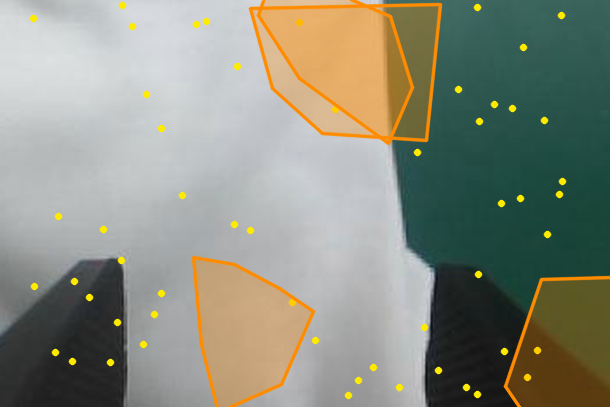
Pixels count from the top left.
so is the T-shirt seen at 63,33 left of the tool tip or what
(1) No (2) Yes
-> (2) Yes
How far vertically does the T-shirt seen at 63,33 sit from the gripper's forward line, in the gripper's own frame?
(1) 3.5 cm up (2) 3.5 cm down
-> (1) 3.5 cm up
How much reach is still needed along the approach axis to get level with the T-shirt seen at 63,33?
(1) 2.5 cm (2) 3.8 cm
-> (1) 2.5 cm
